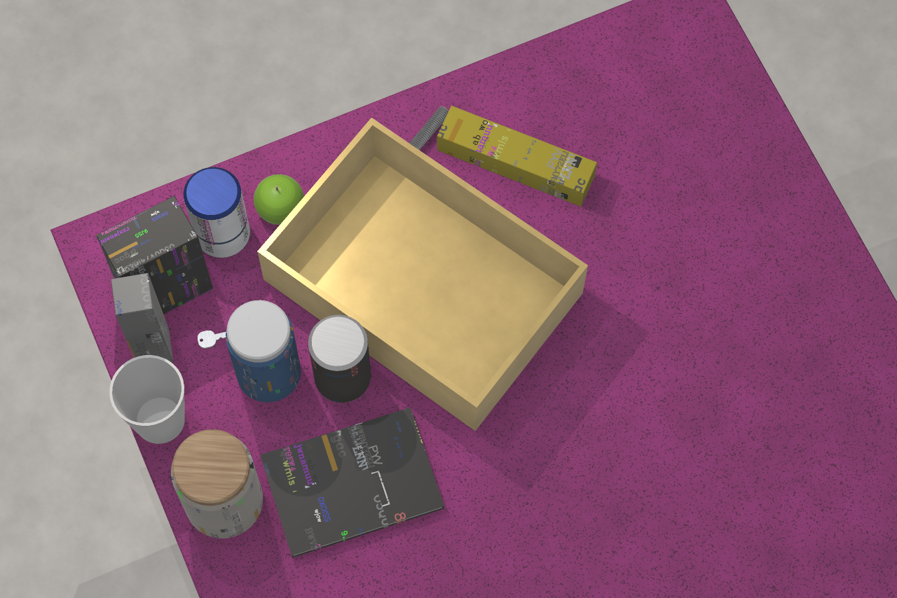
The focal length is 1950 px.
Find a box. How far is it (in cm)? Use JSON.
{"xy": [516, 155], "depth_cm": 232.7}
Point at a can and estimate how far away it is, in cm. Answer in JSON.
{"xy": [217, 211], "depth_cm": 221.0}
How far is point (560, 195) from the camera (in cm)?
234.3
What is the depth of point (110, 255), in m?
2.15
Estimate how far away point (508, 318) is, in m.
2.29
